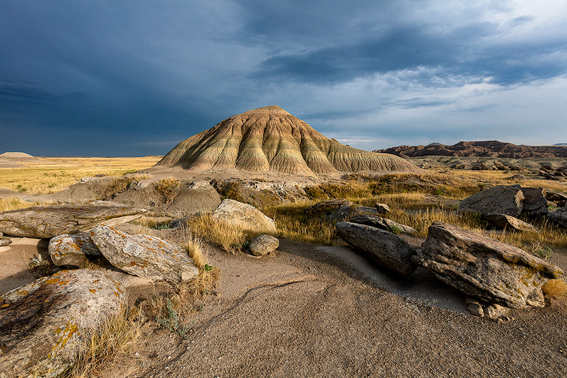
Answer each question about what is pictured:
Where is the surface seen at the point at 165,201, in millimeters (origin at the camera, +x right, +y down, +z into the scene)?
(-9079, 944, 18219)

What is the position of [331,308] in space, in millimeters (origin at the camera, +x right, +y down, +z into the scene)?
(761, 1886, 3744)

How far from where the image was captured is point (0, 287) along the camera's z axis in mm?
3857

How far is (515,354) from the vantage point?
2.76 m

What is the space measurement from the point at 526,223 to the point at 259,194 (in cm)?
1579

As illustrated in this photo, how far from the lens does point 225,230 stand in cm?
655

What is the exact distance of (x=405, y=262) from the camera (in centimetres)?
473

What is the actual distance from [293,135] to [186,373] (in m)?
53.1

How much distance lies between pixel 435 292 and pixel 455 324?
803 mm

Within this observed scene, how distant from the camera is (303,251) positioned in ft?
21.2

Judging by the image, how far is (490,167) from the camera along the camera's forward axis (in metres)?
52.5

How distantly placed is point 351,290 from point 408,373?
1.77 m

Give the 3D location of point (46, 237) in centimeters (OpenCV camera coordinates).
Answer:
(-552, 113, 554)

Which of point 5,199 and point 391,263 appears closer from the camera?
point 391,263

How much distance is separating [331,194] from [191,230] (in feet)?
56.9

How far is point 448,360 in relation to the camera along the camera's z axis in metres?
2.71

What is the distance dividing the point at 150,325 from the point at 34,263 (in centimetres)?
331

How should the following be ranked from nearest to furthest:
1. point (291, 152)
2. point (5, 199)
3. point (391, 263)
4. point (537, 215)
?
point (391, 263)
point (537, 215)
point (5, 199)
point (291, 152)

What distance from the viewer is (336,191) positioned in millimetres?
23234

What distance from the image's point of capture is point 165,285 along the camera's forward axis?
411 centimetres

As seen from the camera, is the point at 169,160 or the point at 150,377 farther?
the point at 169,160

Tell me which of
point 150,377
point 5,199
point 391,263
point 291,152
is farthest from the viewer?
point 291,152

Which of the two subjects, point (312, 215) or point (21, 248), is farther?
point (312, 215)
